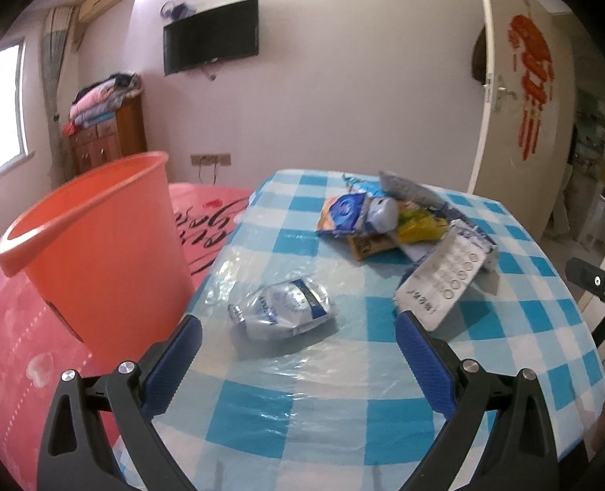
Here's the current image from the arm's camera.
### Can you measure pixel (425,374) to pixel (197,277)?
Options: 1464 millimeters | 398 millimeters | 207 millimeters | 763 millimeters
398 millimeters

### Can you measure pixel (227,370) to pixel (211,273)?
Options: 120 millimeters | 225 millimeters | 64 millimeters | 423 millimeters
120 millimeters

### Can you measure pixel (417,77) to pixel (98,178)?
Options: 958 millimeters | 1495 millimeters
1495 millimeters

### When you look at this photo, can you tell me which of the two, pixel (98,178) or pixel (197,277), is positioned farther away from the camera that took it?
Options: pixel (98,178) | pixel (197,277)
pixel (197,277)

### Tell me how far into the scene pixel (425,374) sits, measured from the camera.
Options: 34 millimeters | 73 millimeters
73 millimeters

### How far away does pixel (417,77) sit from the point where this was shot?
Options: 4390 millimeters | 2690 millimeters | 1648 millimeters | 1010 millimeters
1010 millimeters

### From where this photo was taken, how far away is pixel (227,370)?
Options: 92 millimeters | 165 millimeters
165 millimeters

